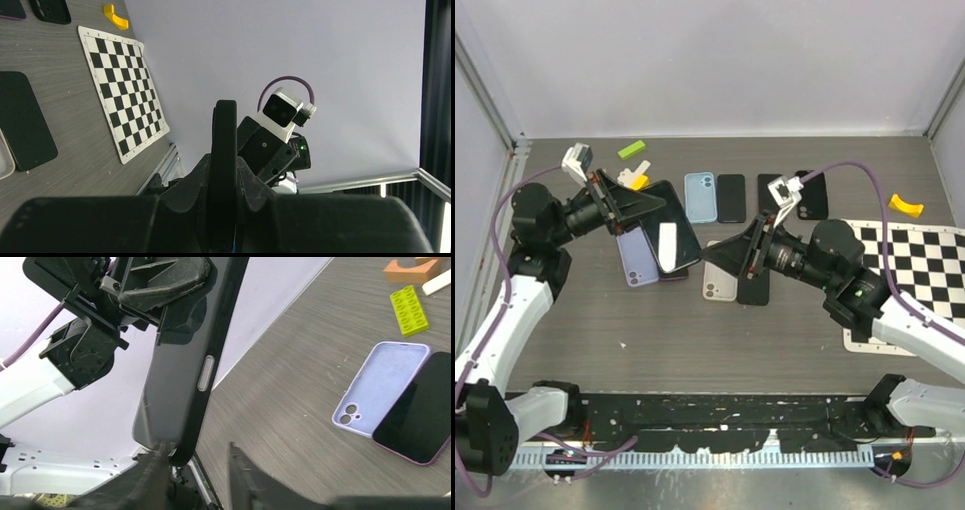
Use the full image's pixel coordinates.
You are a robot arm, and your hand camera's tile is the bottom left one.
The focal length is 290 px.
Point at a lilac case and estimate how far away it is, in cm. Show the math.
Pixel: (380, 384)
Opposite edges: (346, 429), (409, 342)
Size in the image = sqrt((409 - 346)^2 + (429 - 342)^2) = 107 px
Real size ≈ 15.7 cm
Depth = focal length * real size / size in the image = 290 * 15.7 / 107 = 42.6 cm
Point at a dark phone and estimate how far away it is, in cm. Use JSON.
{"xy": [429, 407], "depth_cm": 35.1}
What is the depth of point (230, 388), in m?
0.683
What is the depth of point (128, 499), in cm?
7.7
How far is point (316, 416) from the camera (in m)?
0.474
